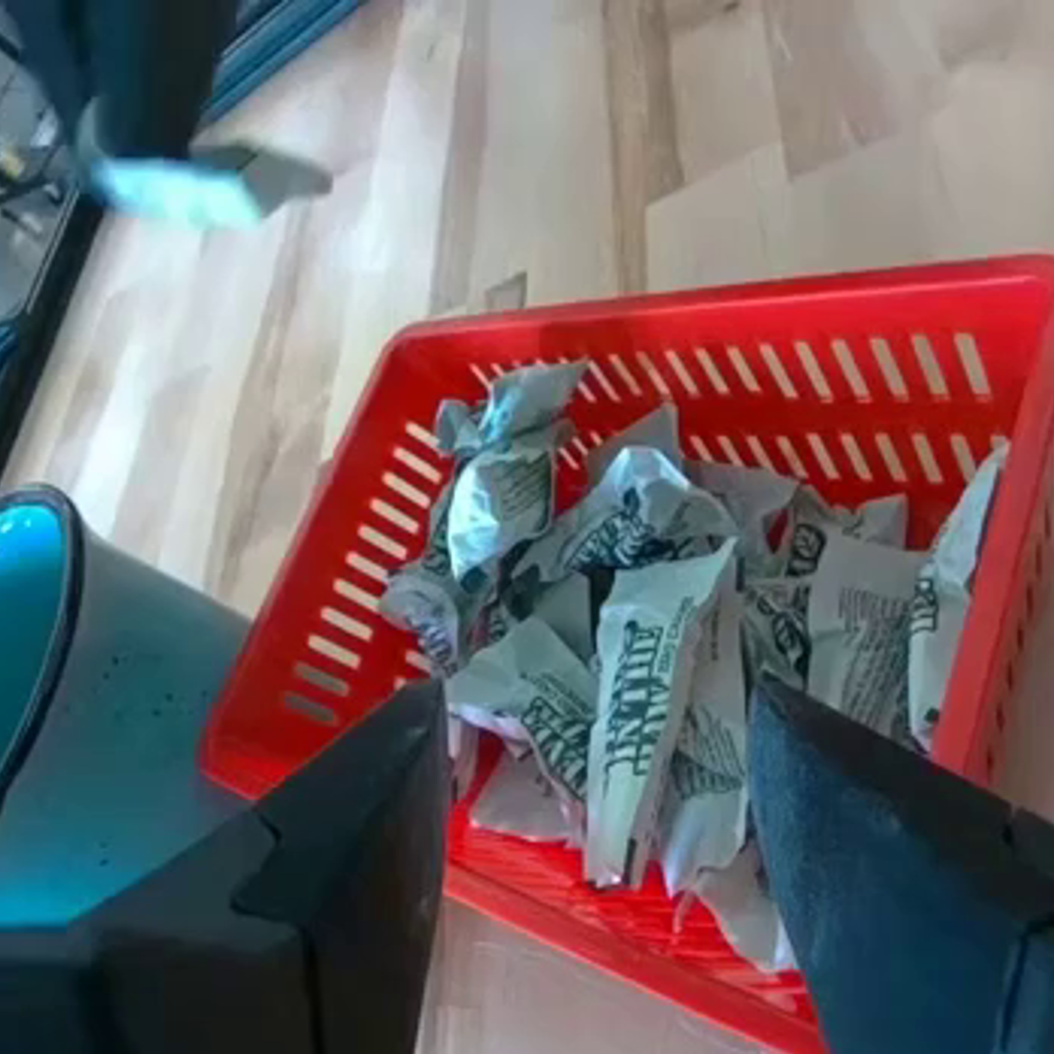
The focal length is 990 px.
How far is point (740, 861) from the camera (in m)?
0.155
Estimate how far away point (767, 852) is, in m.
0.098
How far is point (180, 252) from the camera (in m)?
0.532
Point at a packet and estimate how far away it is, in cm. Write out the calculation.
Pixel: (646, 631)
Edge pixels: (584, 872), (677, 561)
Apparent size = sqrt((677 - 584)^2 + (872 - 561)^2) = 325 px
Physical size: about 5.6 cm
Depth = focal length * physical size / apparent size = 990 * 5.6 / 325 = 17.1 cm
